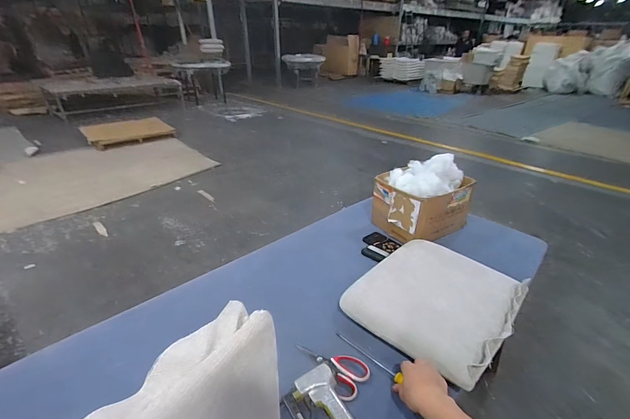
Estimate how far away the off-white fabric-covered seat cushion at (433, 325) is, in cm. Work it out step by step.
Opposite edges: (349, 285), (486, 369)
Physical size ≈ 43.2 cm
Size in pixels = sqrt((486 - 349)^2 + (369 - 285)^2) = 161 px
Focal length ≈ 320 px
Depth = focal length * physical size / size in pixels = 320 * 43.2 / 161 = 85.9 cm
